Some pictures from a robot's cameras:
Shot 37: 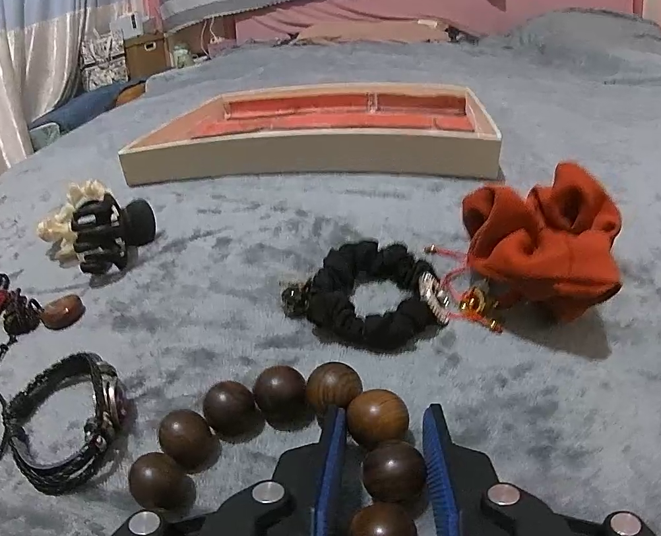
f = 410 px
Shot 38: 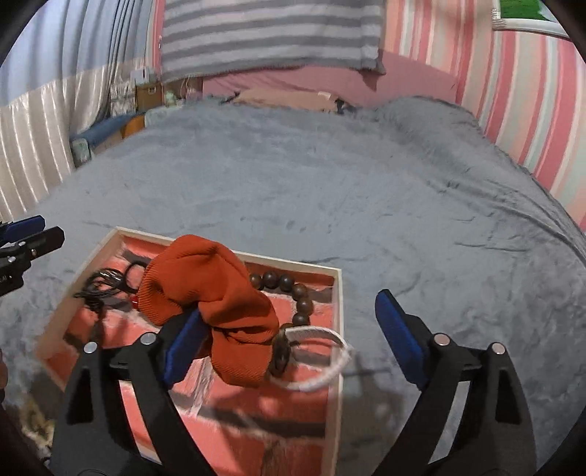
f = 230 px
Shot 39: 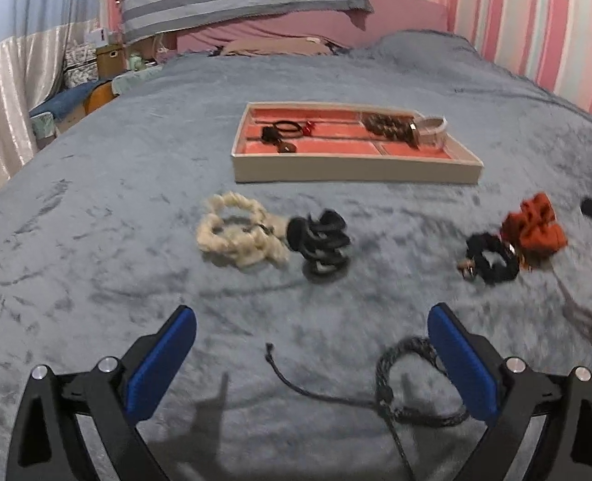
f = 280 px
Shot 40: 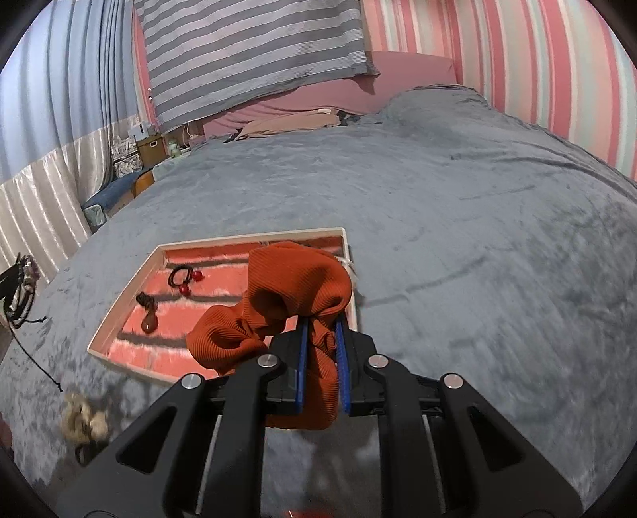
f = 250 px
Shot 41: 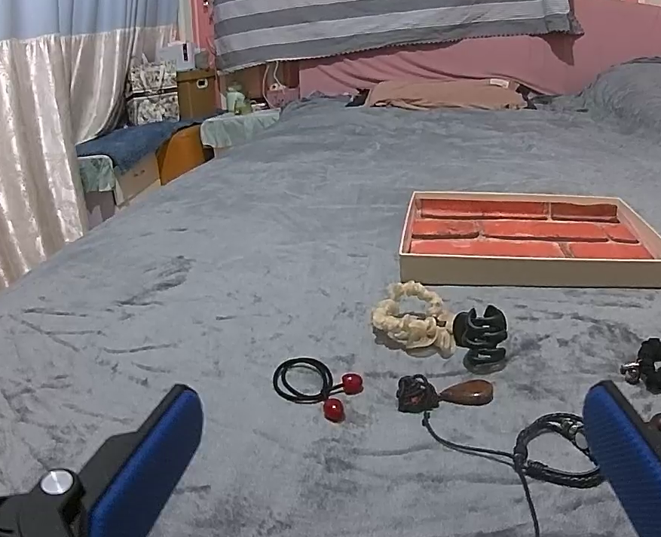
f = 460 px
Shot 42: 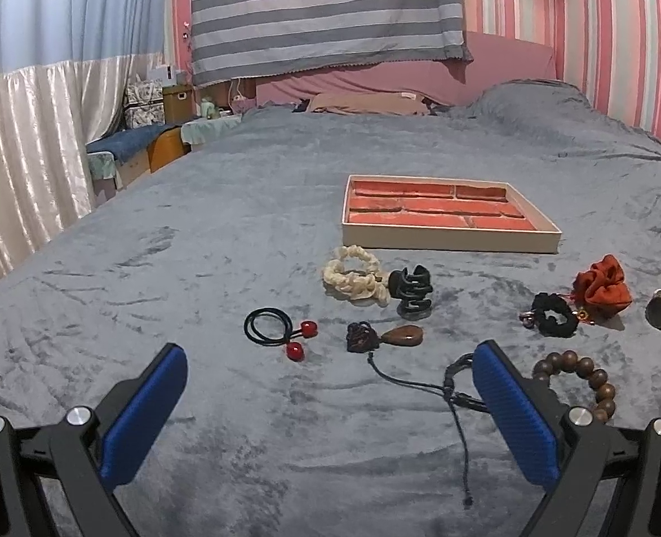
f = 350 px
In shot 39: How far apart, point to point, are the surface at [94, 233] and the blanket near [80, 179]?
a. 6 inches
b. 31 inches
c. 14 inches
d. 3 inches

a. 6 inches

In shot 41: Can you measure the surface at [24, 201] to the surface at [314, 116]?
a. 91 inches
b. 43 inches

b. 43 inches

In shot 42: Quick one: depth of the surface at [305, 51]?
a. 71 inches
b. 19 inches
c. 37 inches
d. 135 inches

a. 71 inches

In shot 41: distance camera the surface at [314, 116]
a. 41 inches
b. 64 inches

b. 64 inches

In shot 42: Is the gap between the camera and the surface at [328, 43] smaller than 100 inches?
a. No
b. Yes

b. Yes

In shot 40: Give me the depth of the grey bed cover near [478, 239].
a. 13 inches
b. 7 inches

a. 13 inches

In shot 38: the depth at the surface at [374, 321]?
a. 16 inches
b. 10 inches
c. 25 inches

b. 10 inches

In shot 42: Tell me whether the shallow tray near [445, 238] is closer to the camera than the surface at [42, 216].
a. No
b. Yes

b. Yes

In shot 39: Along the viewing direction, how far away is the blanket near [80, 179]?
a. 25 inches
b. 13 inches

b. 13 inches

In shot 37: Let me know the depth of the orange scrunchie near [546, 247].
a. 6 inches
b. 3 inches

a. 6 inches

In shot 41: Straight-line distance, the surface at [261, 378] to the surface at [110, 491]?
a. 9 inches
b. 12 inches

b. 12 inches

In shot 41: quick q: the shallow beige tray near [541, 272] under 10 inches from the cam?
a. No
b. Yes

a. No

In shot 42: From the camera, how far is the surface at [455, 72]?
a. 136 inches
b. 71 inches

b. 71 inches

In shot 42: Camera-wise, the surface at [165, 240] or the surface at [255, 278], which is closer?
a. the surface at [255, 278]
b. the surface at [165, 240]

a. the surface at [255, 278]

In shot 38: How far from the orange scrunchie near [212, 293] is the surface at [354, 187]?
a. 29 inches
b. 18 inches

b. 18 inches

